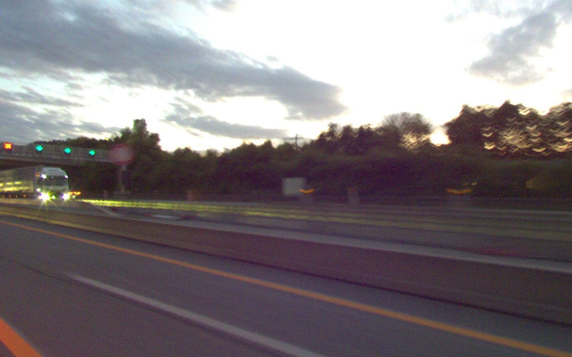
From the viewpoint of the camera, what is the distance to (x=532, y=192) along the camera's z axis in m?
27.4

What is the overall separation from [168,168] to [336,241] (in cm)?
6354

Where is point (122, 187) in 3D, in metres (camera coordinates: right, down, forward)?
(-27.21, 1.43, 70.33)

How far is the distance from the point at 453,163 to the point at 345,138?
31.3 metres

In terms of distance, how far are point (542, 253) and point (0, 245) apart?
1295 centimetres

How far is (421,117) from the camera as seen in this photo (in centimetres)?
5535

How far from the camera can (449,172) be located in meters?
33.1

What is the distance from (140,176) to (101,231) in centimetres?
6138

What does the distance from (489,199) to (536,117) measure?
24.1 meters

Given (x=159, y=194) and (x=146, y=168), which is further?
(x=146, y=168)

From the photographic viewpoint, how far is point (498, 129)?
44.1 metres

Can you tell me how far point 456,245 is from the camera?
9.56 metres

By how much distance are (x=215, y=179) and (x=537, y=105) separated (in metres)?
41.2

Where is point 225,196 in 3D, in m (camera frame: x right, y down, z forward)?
(-6.83, 2.04, 47.18)

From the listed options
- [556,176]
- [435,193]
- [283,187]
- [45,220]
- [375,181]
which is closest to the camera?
[45,220]

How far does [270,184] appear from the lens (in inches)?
1916

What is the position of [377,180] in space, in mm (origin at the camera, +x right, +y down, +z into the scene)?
(8607, 198, 37328)

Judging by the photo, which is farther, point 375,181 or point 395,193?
point 375,181

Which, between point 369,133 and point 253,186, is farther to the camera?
point 369,133

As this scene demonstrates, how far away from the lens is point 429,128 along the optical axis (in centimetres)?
5503

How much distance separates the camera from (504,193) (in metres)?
28.9

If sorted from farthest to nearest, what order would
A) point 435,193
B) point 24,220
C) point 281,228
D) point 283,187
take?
1. point 283,187
2. point 435,193
3. point 24,220
4. point 281,228

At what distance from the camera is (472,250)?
9.06 meters
